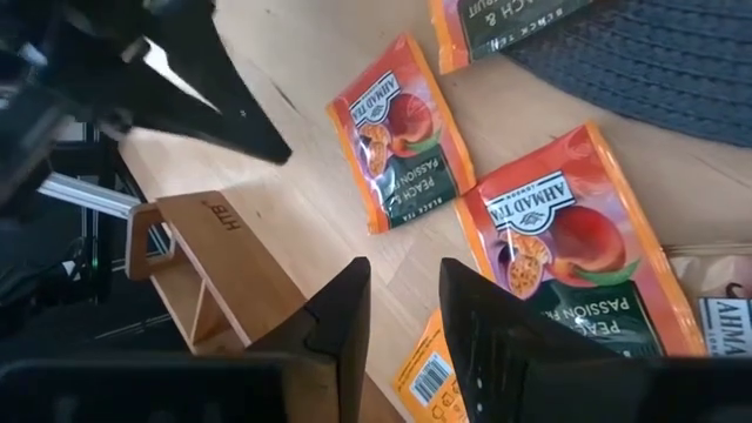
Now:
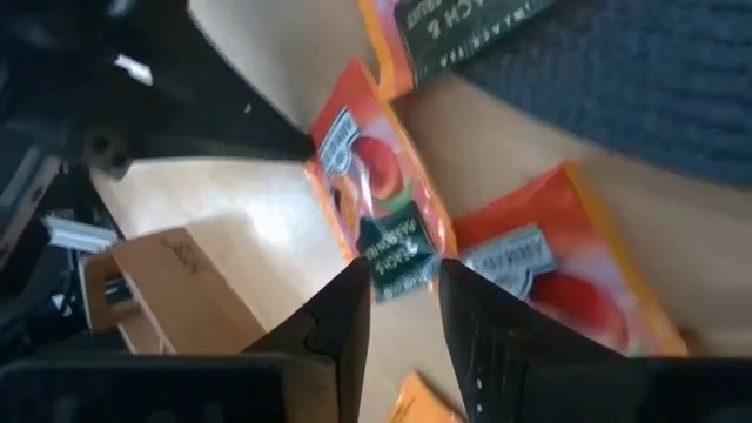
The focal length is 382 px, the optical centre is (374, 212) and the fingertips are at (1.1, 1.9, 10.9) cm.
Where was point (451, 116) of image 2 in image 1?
[495, 88]
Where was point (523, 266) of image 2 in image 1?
[546, 202]
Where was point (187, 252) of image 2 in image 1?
[224, 211]
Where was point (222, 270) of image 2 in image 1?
[254, 229]
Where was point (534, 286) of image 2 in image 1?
[554, 218]
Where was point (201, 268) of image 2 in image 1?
[237, 226]
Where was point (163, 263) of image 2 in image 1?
[205, 219]
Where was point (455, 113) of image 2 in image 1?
[499, 85]
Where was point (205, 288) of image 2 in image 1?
[240, 243]
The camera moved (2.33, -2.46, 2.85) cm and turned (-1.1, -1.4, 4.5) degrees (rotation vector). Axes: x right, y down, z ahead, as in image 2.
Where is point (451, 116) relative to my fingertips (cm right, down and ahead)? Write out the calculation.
Same point in image 1: (495, 88)
Lens distortion: small
Corrected for the turn = (495, 88) rotated by (1.1, 1.4, -4.5) degrees = (496, 69)
Shift in y = 69 - 116 = -47 px
Pixels from centre = 69 - 212 = -143 px
Depth = (focal length * move down - pixels from centre * move ahead) / shift = (382 * (-2.46) - (-143) * 2.85) / (-47) = (-939.72 - (-407.55)) / (-47) = -532.17 / (-47) = 11.3 cm
Right of the camera = (x - centre x) * depth / focal length = (451 - 374) * 11.3 / 382 = 2.3 cm
Down from the camera = (y - centre y) * depth / focal length = (116 - 212) * 11.3 / 382 = -2.8 cm
Offset = (right, down, depth) - fingertips = (2.3, -2.8, 11.3) - (1.1, 1.9, 10.9) = (1.2, -4.7, 0.4) cm
Between the fingers? no
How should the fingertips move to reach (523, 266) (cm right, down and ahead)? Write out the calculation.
Same point in image 1: (546, 202)
Lens distortion: small
Corrected for the turn = (546, 202) rotated by (1.1, 1.4, -4.5) degrees = (556, 181)
Shift in y = 181 - 266 = -85 px
Pixels from centre = 181 - 212 = -31 px
Depth = (focal length * move down - pixels from centre * move ahead) / shift = (382 * (-2.46) - (-31) * 2.85) / (-85) = (-939.72 - (-88.35)) / (-85) = -851.37 / (-85) = 10.0 cm
Right of the camera = (x - centre x) * depth / focal length = (523 - 374) * 10.0 / 382 = 3.9 cm
Down from the camera = (y - centre y) * depth / focal length = (266 - 212) * 10.0 / 382 = 1.4 cm
Offset = (right, down, depth) - fingertips = (3.9, 1.4, 10.0) - (1.1, 1.9, 10.9) = (2.8, -0.5, -0.9) cm
Between the fingers? maybe
